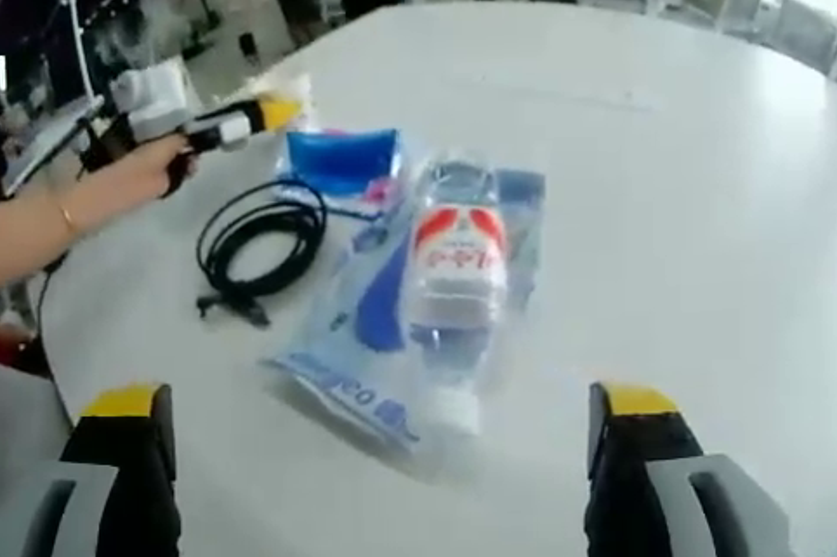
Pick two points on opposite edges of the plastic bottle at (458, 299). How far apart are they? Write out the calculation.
True size ≈ 4.9 cm
Endpoints: (401, 297), (504, 301)
Apparent size = √((504 − 401)² + (301 − 297)²) = 103 px
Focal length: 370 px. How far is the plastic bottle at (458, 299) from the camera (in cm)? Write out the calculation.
Depth = focal length × true size / apparent size = 370 × 4.9 / 103 = 17.6 cm
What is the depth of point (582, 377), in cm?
16.6
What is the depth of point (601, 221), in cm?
23.8
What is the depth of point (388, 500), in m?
0.145
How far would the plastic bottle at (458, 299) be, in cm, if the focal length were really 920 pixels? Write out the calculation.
Depth = focal length × true size / apparent size = 920 × 4.9 / 103 = 43.8 cm
